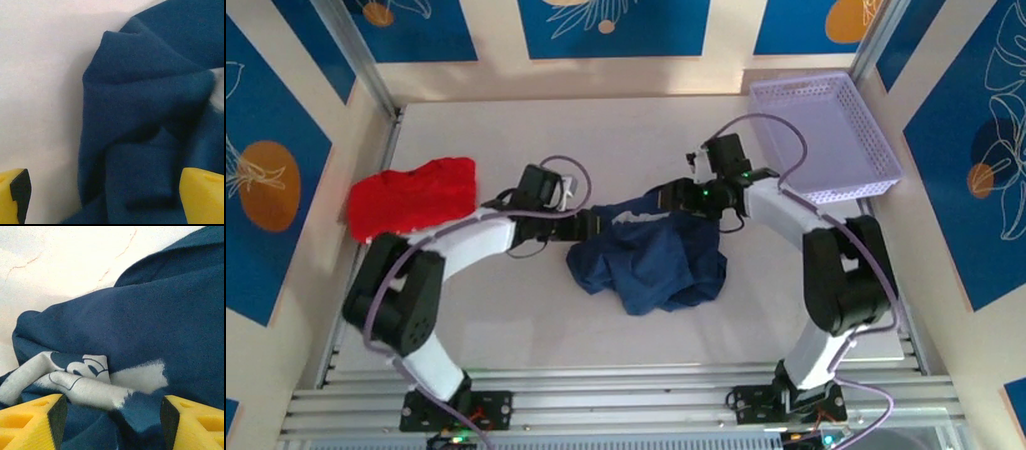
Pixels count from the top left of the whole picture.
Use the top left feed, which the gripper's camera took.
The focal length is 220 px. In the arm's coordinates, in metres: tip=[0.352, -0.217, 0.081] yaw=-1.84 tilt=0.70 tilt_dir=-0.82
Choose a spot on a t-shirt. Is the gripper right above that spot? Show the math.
T-shirt: pixel (156, 109)
Where the gripper would land: (80, 166)
Gap right in the picture ~ 0.040 m
Gap up in the picture ~ 0.032 m
Picture right, in the arm's axes = (cos(yaw), sin(yaw)) = (cos(-1.84), sin(-1.84)) = (-0.266, -0.964)
Picture up, in the arm's axes = (-sin(yaw), cos(yaw)) = (0.964, -0.266)
Move = gap right * picture right + gap up * picture up = 0.040 * (-0.266, -0.964) + 0.032 * (0.964, -0.266) = (0.020, -0.047) m
Target = tip + move = (0.352, -0.217) + (0.020, -0.047) = (0.372, -0.264) m
Length of the move = sqrt(0.020**2 + (-0.047)**2) = 0.051 m
Lined up (within 0.02 m)? 0.051 >= 0.02, so no
